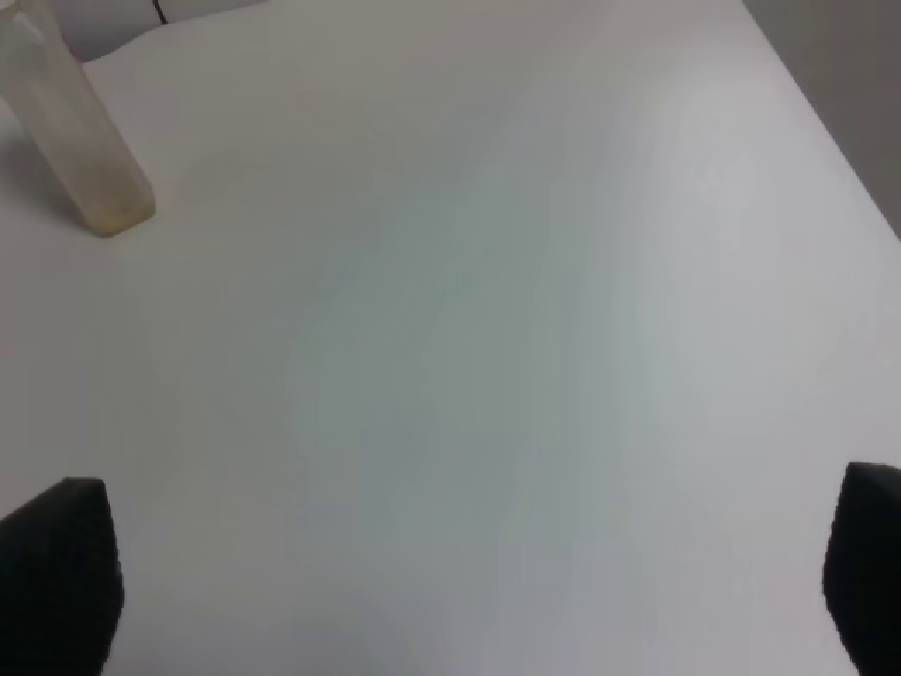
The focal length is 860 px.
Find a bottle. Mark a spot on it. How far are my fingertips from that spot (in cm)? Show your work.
Where the fingertips would meet: pixel (471, 552), depth ≈ 12.0 cm
Bottle: pixel (76, 140), depth ≈ 48.7 cm
Ahead = object depth - fingertip depth = 48.7 - 12.0 = 36.7 cm
Right of the fingertips ≈ -21.4 cm
Down from the fingertips ≈ -14.2 cm
Total distance = sqrt(ahead^2 + right^2 + down^2) = sqrt(36.7^2 + (-21.4)^2 + (-14.2)^2) = 44.8 cm
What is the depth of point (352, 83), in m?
0.606
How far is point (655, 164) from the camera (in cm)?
52.4
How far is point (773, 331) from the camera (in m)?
0.436
